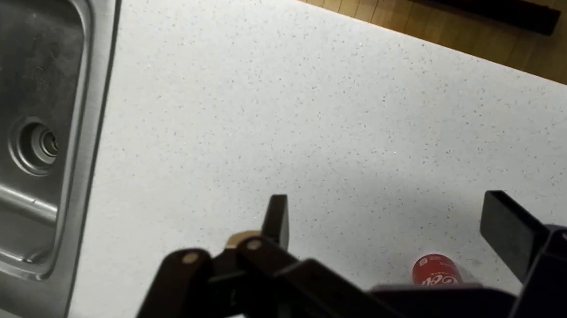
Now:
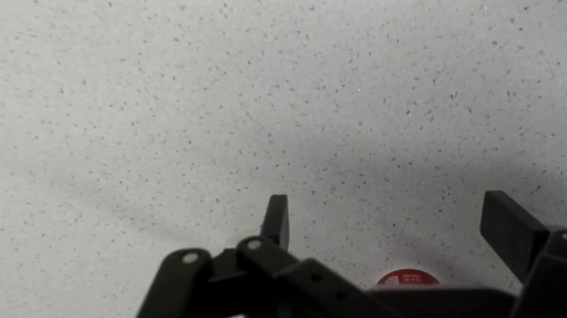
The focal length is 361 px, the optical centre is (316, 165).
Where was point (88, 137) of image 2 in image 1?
[240, 187]
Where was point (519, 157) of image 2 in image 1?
[489, 183]
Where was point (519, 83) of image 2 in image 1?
[484, 143]
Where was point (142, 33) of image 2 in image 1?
[274, 129]
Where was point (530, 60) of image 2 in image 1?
[487, 131]
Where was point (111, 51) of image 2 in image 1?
[256, 140]
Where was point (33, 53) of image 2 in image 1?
[212, 143]
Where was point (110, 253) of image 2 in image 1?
hidden
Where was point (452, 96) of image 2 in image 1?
[447, 152]
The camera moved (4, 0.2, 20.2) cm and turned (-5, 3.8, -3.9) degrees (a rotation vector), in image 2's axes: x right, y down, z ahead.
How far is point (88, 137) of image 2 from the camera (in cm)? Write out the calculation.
Same point in image 1: (240, 187)
Lens distortion: small
Without the rotation = (240, 187) rotated by (5, -3.8, 3.9) degrees = (214, 149)
Shift in x = 214 - 88 = 126 px
Pixels from centre = 214 - 316 = -102 px
Depth = (focal length * move right - pixels from centre * move ahead) / shift = (361 * 4 - (-102) * 20.2) / 126 = (1444 - (-2060.4)) / 126 = 3504.4 / 126 = 27.8 cm
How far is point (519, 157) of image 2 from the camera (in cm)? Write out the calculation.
Same point in image 1: (489, 183)
Lens distortion: small
Without the rotation = (489, 183) rotated by (5, -3.8, 3.9) degrees = (460, 162)
Shift in x = 460 - 519 = -59 px
Pixels from centre = 460 - 316 = 144 px
Depth = (focal length * move right - pixels from centre * move ahead) / shift = (361 * 4 - 144 * 20.2) / (-59) = (1444 - 2908.8) / (-59) = -1464.8 / (-59) = 24.8 cm
